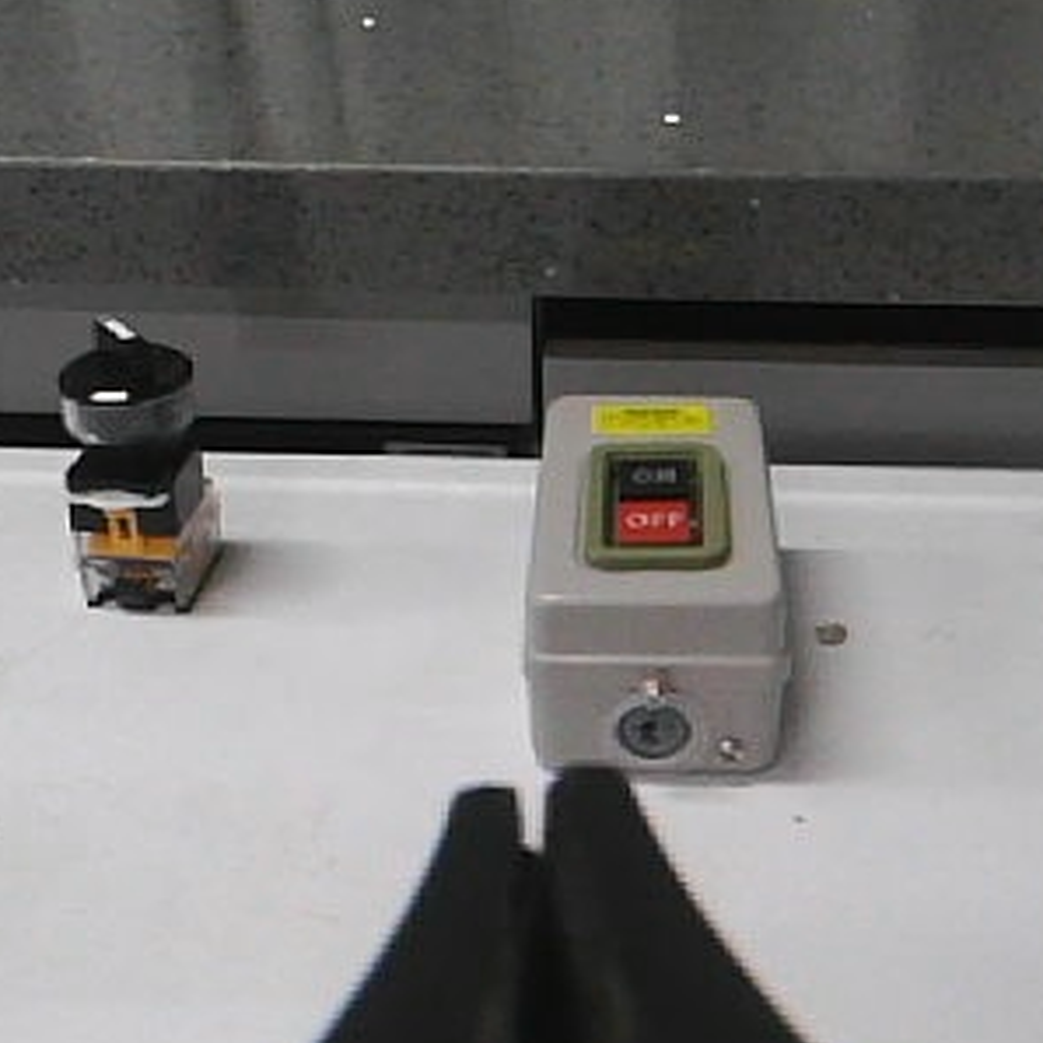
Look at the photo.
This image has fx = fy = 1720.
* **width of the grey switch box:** 56 millimeters
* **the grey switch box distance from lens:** 383 millimeters
